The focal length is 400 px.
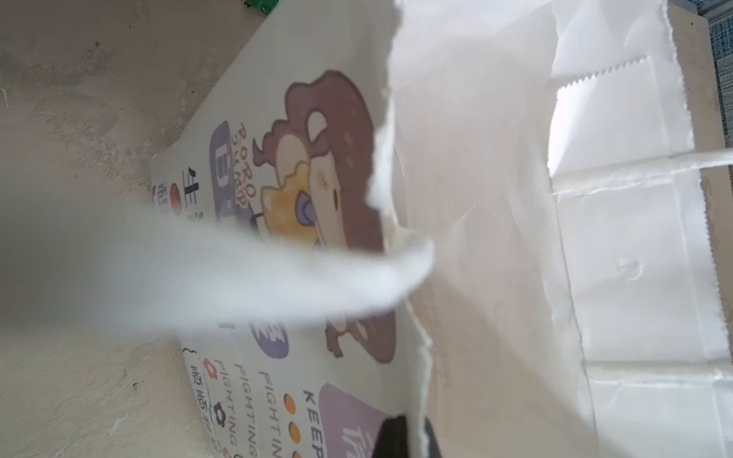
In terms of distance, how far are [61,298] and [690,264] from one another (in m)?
0.35

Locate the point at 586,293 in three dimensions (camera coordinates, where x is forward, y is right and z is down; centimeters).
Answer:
(17.3, 9.9, 2.7)

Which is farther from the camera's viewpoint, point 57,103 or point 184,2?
point 184,2

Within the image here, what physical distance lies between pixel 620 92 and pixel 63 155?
33.6 centimetres

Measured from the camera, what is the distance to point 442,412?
0.796ft

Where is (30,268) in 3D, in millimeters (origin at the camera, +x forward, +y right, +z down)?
(283, -213, 23)

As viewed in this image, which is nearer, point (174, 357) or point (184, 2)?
point (174, 357)

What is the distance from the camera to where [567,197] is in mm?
170

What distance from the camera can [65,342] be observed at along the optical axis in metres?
0.29

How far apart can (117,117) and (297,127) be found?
0.26 meters

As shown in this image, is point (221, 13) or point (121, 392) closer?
point (121, 392)

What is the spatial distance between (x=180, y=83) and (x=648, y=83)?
0.32m

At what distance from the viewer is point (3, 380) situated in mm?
274

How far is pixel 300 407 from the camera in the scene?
0.475ft

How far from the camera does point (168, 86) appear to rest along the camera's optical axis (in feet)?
1.05

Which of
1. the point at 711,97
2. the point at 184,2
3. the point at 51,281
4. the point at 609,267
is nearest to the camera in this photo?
the point at 609,267

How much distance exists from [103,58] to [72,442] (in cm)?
24.4

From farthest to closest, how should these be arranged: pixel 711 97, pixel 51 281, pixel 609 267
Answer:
pixel 711 97, pixel 51 281, pixel 609 267

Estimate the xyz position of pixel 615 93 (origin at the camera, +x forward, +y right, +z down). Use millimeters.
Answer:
(142, 95, -48)

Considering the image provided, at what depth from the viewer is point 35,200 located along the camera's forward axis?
0.29 metres

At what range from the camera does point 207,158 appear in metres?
0.17

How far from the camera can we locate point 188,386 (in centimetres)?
30.8
